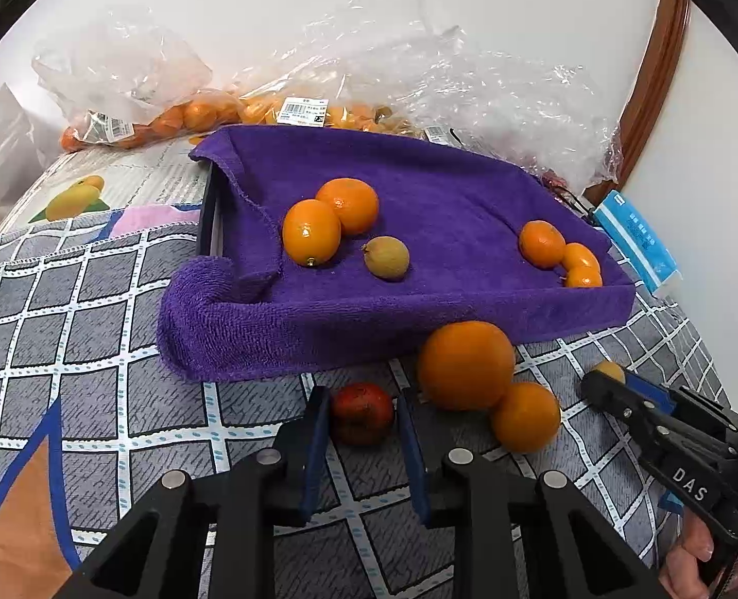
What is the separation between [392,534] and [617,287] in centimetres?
24.1

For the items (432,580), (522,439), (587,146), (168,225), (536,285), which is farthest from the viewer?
(587,146)

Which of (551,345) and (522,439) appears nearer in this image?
(522,439)

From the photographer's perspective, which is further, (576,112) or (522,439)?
(576,112)

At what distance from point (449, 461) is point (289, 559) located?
2.56 inches

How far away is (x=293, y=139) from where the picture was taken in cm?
23.7

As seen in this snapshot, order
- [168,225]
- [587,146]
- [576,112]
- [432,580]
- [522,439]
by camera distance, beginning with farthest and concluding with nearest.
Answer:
[587,146] > [576,112] > [168,225] > [522,439] > [432,580]

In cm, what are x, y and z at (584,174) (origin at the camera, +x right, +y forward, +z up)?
(38.8, 44.3, 23.1)

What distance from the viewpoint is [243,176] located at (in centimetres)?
17.9

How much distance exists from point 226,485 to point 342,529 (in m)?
0.052

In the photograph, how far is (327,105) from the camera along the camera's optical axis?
1.006 feet

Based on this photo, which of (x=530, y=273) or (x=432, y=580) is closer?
(x=432, y=580)

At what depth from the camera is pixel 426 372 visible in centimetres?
12.1

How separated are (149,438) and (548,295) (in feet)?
0.665

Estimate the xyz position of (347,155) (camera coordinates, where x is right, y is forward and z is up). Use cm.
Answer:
(-1.9, 26.3, 13.0)

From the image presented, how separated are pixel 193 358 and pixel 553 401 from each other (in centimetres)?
15.4

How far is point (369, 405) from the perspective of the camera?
0.355 feet

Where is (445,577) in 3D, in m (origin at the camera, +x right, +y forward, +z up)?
(0.029, 0.079, -0.101)

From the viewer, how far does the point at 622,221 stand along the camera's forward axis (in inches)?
13.16

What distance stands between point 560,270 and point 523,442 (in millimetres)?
184

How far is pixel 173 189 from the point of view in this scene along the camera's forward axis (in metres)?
0.204

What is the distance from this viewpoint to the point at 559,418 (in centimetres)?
11.9

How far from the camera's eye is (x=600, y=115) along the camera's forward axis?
0.375 m
